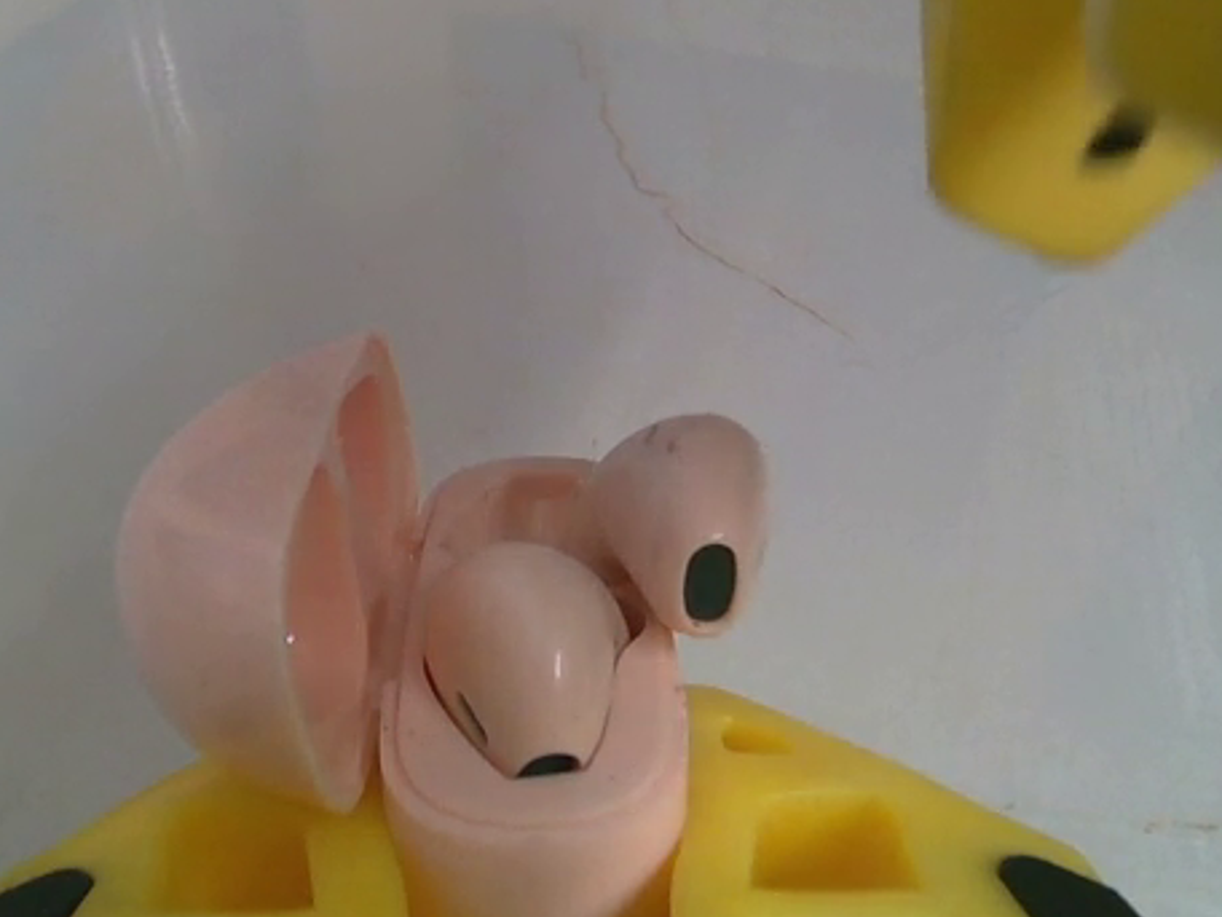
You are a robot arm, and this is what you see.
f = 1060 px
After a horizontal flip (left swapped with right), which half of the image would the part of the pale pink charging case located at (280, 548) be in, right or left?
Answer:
right
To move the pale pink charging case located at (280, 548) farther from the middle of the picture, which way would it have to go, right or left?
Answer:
left
